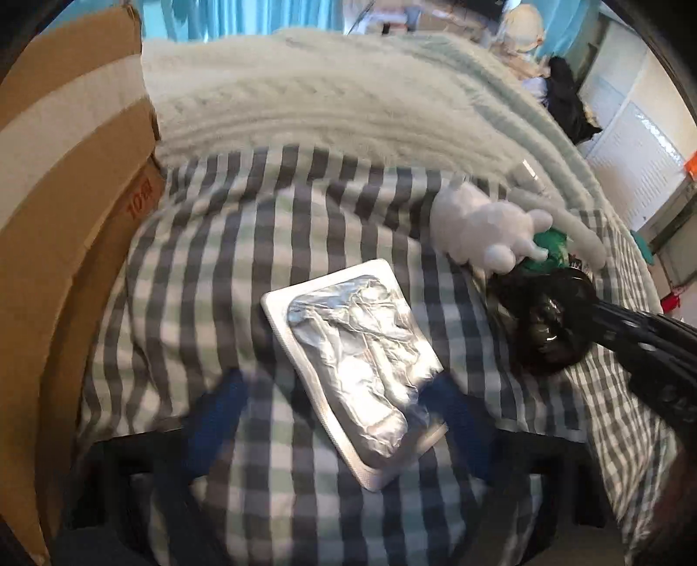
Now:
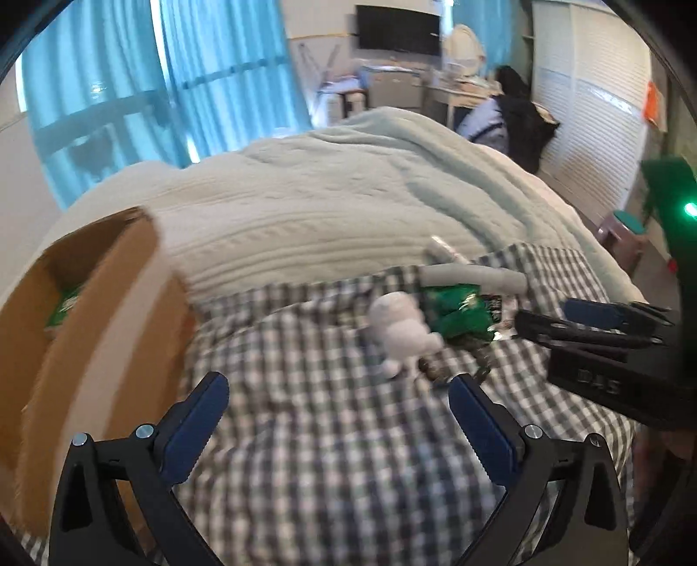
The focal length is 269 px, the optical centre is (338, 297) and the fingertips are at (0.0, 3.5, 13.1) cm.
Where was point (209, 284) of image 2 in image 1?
[195, 142]
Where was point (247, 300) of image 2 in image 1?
[251, 163]
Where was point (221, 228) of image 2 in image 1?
[232, 79]
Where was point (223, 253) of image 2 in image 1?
[228, 104]
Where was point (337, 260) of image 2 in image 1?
[402, 140]
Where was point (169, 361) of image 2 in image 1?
[98, 245]
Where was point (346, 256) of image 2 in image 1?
[414, 140]
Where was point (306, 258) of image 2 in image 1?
[356, 126]
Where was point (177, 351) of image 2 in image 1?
[119, 232]
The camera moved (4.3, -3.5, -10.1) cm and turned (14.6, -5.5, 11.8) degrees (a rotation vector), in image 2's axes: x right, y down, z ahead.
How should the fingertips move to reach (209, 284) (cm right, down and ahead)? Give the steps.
Match in image 1: (195, 142)
Lens distortion: too large to triangulate
Depth ≈ 28.7 cm
Right of the camera ≈ -15.1 cm
Down from the camera ≈ -1.6 cm
From the fingertips = (right, down, depth) - fingertips = (-15.1, -1.6, 28.7) - (0.0, 3.5, 13.1) = (-15.1, -5.1, 15.6) cm
Is that point where the fingertips would close? no
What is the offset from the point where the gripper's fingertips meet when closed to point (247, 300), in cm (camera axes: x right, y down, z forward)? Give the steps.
Match in image 1: (251, 163)
Lens distortion: too large to triangulate
Depth ≈ 26.3 cm
Right of the camera ≈ -9.3 cm
Down from the camera ≈ 0.2 cm
From the fingertips = (right, down, depth) - fingertips = (-9.3, 0.2, 26.3) - (0.0, 3.5, 13.1) = (-9.3, -3.3, 13.2) cm
Is that point where the fingertips would close? no
